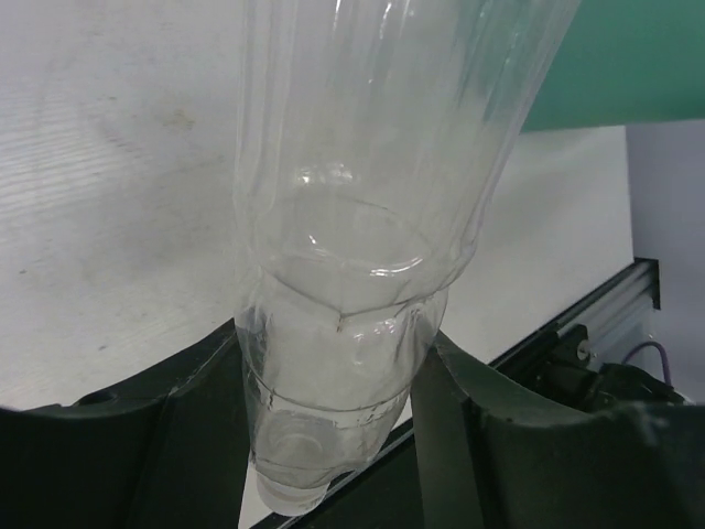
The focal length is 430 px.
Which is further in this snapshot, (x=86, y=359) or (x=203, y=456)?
(x=86, y=359)

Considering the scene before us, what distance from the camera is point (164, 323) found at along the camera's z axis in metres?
0.328

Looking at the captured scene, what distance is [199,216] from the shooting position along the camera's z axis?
0.330 m

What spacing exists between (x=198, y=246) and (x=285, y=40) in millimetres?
172

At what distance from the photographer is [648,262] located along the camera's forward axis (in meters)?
0.697

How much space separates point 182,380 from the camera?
0.084m

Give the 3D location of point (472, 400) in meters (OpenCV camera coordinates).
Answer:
(0.021, 0.023, 0.074)

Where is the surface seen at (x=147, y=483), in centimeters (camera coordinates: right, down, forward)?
(-2.9, 3.1, 6.1)

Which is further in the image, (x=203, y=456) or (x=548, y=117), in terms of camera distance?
(x=548, y=117)

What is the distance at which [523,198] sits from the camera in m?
0.518

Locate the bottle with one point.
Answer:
[364, 176]

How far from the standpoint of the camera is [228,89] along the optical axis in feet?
1.074

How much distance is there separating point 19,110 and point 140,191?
0.267ft

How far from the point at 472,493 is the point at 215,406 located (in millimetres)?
52

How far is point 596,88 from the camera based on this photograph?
1.140 feet

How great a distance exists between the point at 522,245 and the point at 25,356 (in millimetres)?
500

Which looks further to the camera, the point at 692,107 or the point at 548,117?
the point at 548,117

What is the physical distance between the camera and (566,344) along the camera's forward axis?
59.3 cm
